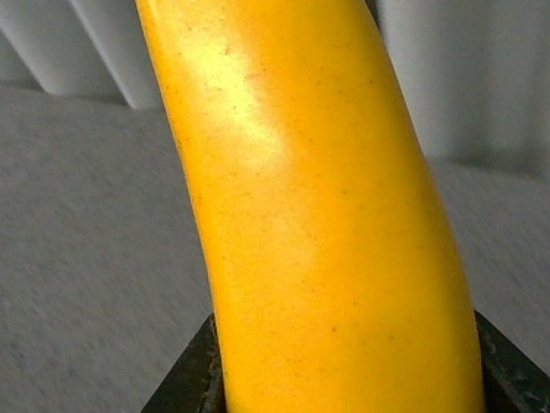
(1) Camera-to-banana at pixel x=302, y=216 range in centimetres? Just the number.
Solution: 7.2
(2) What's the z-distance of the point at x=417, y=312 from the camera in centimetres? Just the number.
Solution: 7.1
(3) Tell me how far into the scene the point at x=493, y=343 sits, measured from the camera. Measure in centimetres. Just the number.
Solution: 8.5
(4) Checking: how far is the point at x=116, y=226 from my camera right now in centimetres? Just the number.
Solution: 44.3
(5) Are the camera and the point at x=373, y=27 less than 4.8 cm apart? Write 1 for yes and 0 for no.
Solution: 0
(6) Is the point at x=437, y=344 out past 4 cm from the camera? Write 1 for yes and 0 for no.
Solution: 1
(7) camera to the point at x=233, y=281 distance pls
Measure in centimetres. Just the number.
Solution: 7.5
